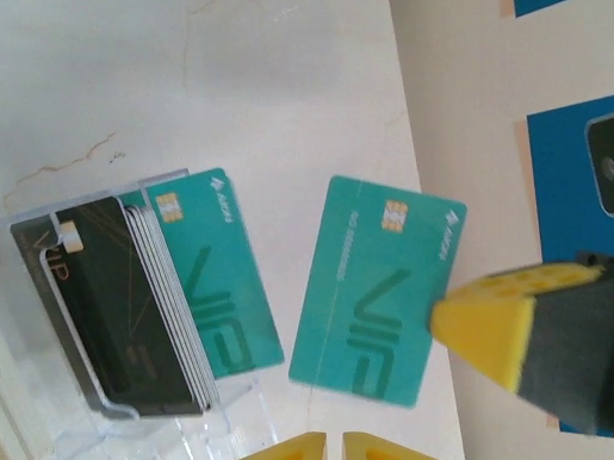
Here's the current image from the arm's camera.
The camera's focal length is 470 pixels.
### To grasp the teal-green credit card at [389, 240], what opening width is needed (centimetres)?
5 centimetres

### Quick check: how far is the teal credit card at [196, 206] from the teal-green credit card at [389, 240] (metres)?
0.08 metres

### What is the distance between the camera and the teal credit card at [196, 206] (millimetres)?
183 millimetres

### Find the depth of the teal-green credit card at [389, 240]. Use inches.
7 inches

